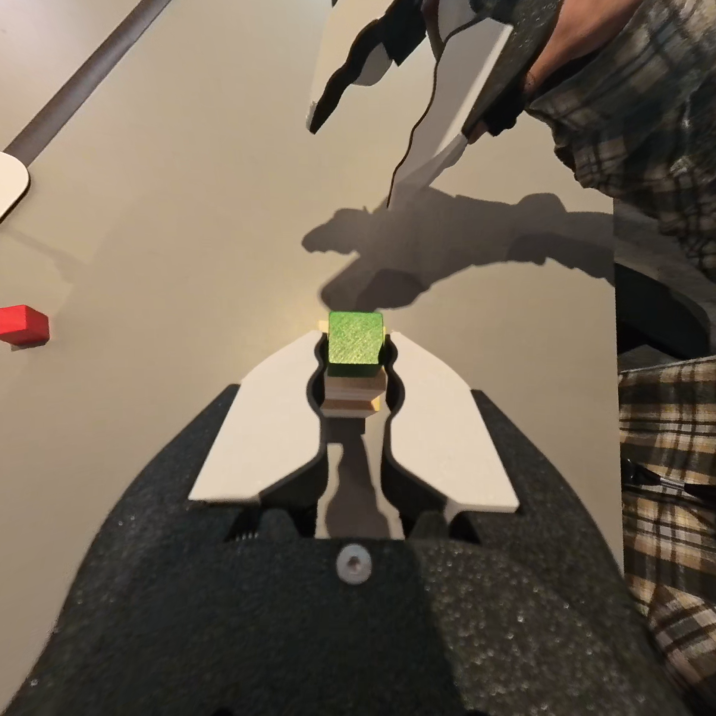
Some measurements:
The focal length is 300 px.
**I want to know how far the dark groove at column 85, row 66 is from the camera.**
299 mm

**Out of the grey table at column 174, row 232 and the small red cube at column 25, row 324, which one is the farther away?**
the grey table

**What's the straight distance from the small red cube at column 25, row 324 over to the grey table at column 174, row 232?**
125 mm

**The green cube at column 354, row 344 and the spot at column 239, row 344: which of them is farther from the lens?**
the spot at column 239, row 344

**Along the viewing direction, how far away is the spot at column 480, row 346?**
286 mm

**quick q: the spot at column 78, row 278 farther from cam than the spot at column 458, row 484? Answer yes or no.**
yes

